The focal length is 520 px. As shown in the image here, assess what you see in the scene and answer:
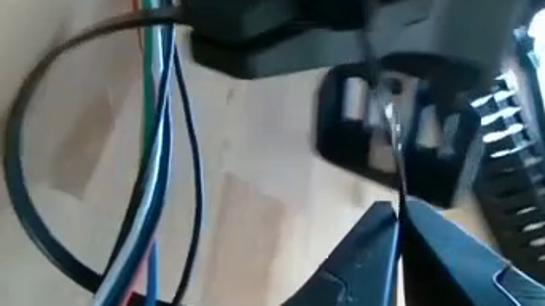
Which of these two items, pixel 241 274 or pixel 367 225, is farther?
pixel 241 274

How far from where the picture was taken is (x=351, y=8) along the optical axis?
0.078 metres

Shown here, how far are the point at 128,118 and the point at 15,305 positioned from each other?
64 mm

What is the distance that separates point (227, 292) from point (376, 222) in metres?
0.101

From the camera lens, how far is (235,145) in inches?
8.09

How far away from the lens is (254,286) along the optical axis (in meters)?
0.189

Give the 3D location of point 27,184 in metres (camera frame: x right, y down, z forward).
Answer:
(-0.063, 0.008, 0.146)

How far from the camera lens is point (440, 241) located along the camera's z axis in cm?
8.0

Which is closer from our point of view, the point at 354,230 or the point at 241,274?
the point at 354,230

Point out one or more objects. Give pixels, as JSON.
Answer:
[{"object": "cables", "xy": [156, 153]}]

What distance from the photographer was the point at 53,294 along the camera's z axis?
0.141 metres

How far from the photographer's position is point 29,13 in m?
0.162

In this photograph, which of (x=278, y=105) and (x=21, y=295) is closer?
(x=21, y=295)

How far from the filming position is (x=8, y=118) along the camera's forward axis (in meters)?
0.148

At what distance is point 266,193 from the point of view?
8.24 inches

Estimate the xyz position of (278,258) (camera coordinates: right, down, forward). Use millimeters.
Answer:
(3, 41, 202)

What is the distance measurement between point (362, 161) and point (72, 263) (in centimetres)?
9.2

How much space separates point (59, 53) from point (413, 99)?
4.22 inches
